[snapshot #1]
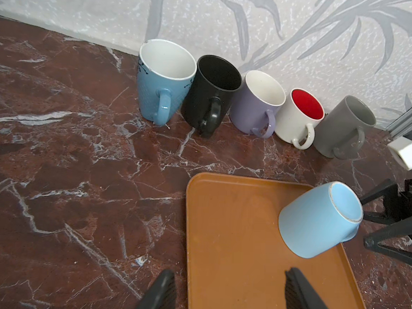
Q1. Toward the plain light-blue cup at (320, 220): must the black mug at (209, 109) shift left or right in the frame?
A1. right

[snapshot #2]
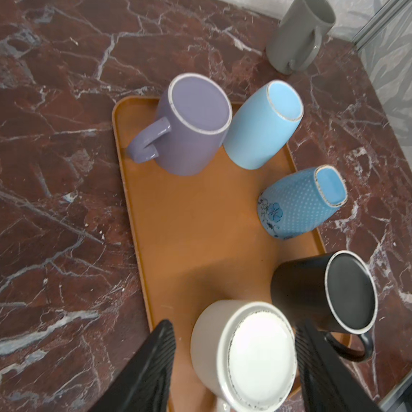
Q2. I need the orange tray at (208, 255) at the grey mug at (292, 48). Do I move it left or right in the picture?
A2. right

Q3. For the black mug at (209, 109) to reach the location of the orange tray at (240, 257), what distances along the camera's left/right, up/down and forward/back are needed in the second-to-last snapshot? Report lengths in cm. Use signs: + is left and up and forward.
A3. [-4.6, -19.7, -4.4]

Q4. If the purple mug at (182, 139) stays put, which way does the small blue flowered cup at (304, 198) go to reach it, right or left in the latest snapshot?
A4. left

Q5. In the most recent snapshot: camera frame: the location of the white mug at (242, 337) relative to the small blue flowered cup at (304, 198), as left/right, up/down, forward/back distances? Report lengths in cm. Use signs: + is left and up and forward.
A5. [7.8, -11.1, -8.3]

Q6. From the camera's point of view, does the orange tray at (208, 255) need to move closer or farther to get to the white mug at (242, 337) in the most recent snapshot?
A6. closer

